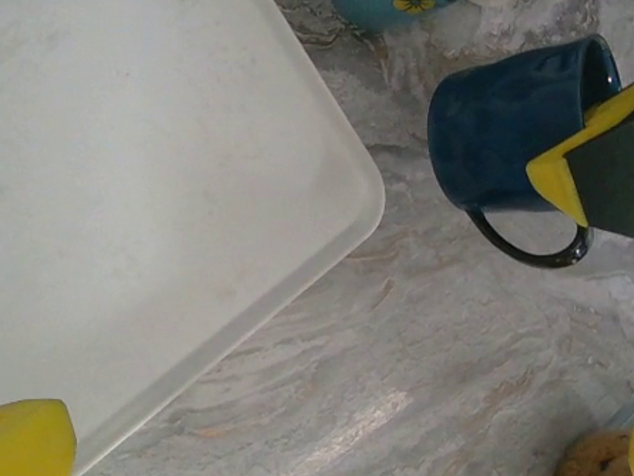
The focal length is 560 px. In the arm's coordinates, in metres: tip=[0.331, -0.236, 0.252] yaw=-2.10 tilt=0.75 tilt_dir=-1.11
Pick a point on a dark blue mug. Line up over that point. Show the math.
Dark blue mug: pixel (509, 127)
Where the gripper would land: (151, 349)
Gap right in the image ≈ 0.147 m
Gap up in the image ≈ 0.110 m
Image right, in the arm's axes = (cos(yaw), sin(yaw)) = (cos(-2.10), sin(-2.10)) = (-0.505, -0.863)
Image up, in the arm's axes = (-sin(yaw), cos(yaw)) = (0.863, -0.505)
Move = gap right × image right + gap up × image up = 0.147 × (-0.505, -0.863) + 0.110 × (0.863, -0.505) = (0.021, -0.182) m
Target = tip + move = (0.331, -0.236) + (0.021, -0.182) = (0.352, -0.418) m
Length of the move = √(0.021² + (-0.182)²) = 0.183 m
Lined up before the move (within 0.02 m)? 0.183 ≥ 0.02, so no
